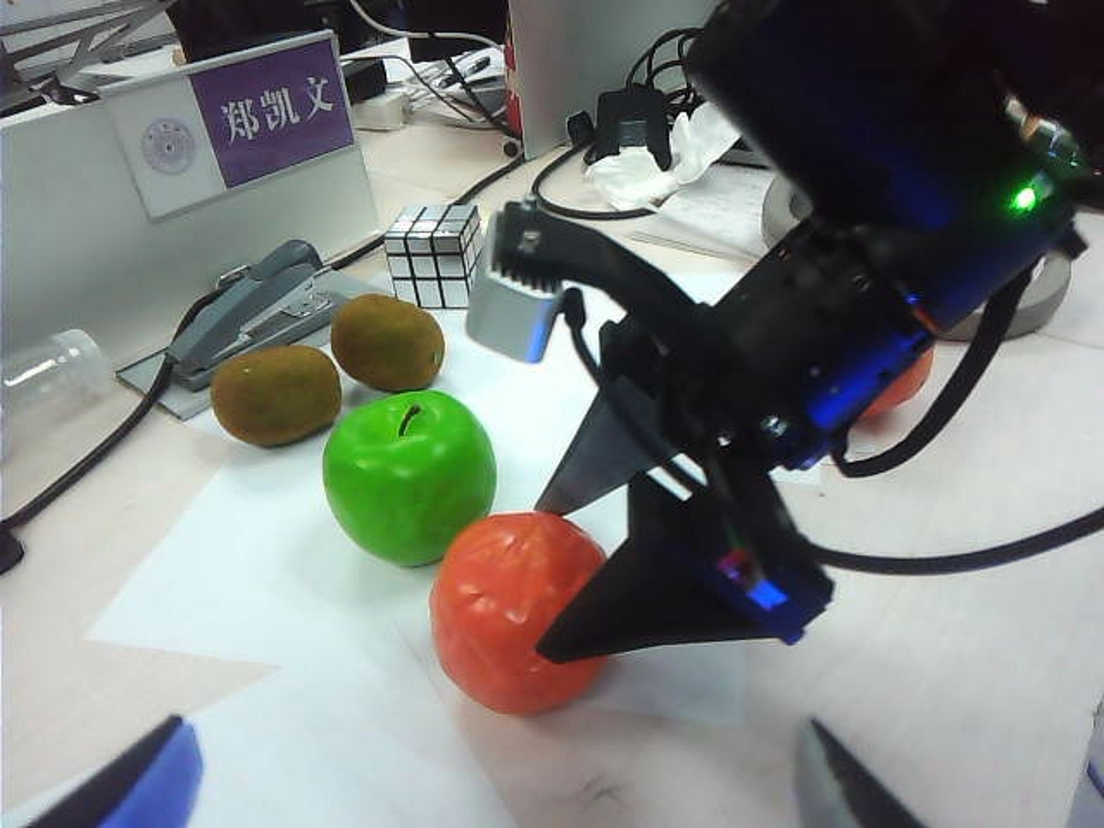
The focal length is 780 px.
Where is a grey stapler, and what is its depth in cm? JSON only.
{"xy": [273, 302], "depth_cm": 54.0}
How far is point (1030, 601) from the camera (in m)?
0.339
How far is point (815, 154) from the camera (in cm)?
20.6
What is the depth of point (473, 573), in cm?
27.7
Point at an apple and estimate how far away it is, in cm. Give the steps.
Location: (407, 464)
Endpoints: (346, 532), (470, 413)
Apparent span = sqrt((470 - 346)**2 + (532 - 413)**2) = 172 px
Actual span ~ 7.8 cm
Distance = focal length * actual span / apparent span = 780 * 7.8 / 172 = 35.4 cm
